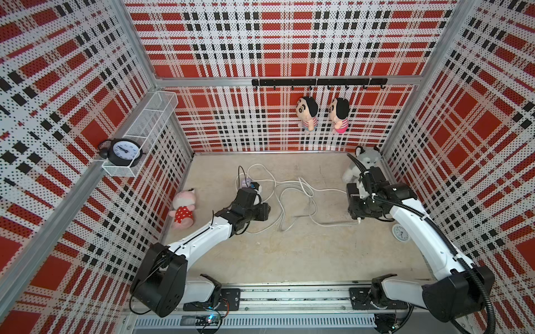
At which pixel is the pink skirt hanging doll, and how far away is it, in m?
(339, 110), 0.942 m
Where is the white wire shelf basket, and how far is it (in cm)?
(159, 110), 80.4 cm
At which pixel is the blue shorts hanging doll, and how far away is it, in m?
(306, 108), 0.926 m
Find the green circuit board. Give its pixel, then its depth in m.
(216, 319), 0.697 m
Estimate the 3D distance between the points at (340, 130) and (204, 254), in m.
0.835
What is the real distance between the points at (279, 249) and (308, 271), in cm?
14.4
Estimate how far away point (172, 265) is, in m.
0.420
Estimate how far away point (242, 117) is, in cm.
110.1
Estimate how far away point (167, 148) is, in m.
1.046
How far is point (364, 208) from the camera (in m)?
0.670
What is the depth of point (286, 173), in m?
1.136
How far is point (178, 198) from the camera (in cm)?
95.2
